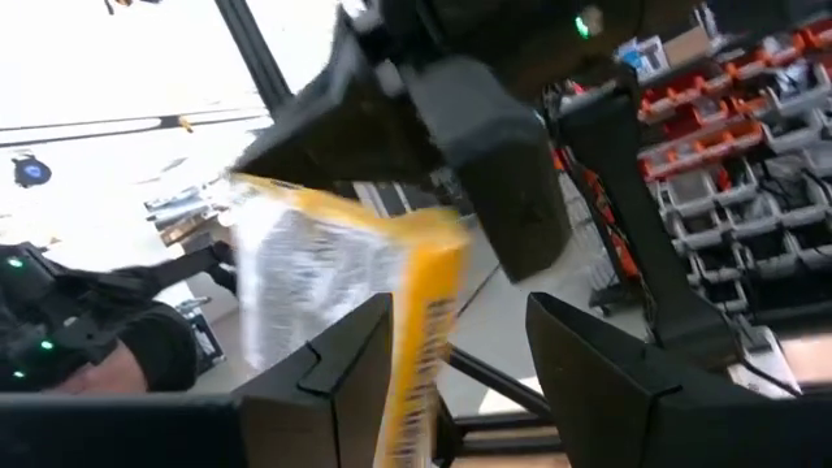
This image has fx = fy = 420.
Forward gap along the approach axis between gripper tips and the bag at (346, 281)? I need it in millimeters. 22 millimetres
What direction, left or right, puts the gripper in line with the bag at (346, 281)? Left
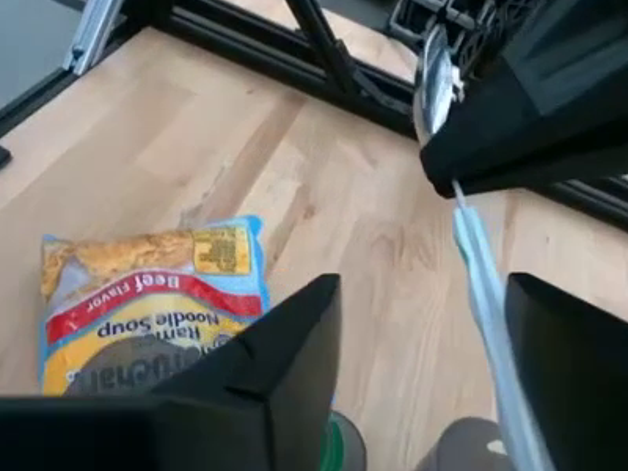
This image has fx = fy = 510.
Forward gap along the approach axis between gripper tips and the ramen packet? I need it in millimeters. 158 millimetres
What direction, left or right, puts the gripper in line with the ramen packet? Left
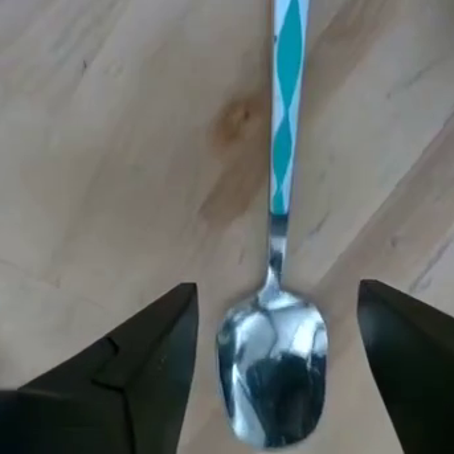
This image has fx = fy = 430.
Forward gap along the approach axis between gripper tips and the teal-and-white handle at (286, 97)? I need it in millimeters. 20 millimetres
